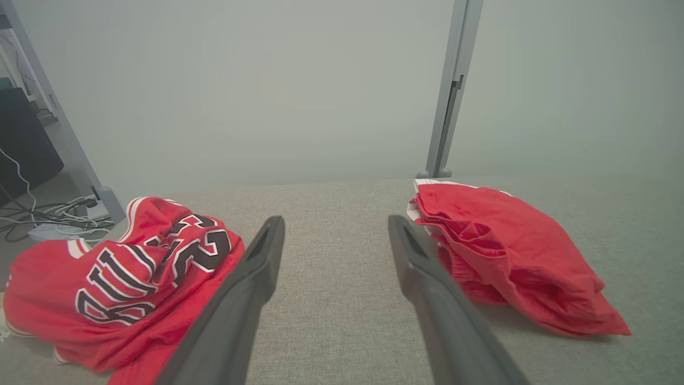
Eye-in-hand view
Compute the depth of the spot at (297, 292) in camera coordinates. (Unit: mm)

Approximately 269 mm.

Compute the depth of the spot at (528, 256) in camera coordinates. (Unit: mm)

Approximately 227 mm.

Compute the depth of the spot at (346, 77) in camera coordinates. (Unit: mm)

Approximately 643 mm.

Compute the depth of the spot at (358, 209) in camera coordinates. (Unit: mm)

Approximately 396 mm.

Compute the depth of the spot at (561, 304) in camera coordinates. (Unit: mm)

Approximately 208 mm.

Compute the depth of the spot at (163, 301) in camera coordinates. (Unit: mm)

Approximately 225 mm.

